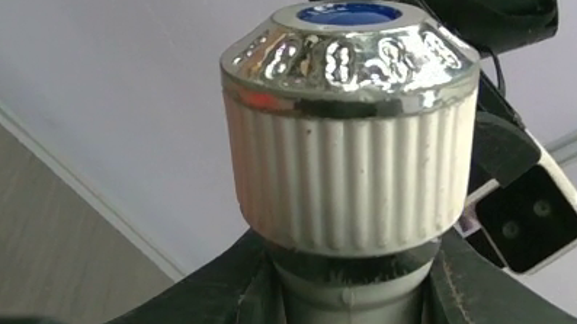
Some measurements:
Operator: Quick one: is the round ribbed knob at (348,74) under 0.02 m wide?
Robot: No
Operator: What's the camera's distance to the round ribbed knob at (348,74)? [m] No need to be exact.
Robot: 0.09
